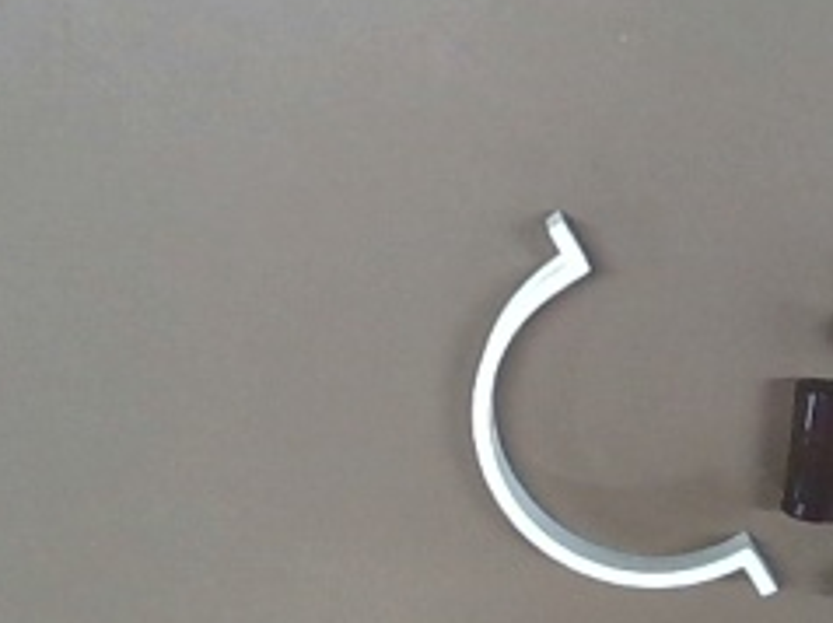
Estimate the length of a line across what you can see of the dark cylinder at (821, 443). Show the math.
Physical size ≈ 6.5 cm
Edges: (812, 521), (830, 378)
Size in the image = sqrt((830 - 812)^2 + (521 - 378)^2) = 144 px
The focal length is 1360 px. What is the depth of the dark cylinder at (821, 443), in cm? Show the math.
Distance = focal length * physical size / size in the image = 1360 * 6.5 / 144 = 61.4 cm
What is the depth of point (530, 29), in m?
0.599
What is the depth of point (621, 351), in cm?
62.6
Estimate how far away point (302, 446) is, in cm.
64.5
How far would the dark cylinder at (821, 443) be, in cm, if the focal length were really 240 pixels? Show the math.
Distance = focal length * physical size / size in the image = 240 * 6.5 / 144 = 10.8 cm
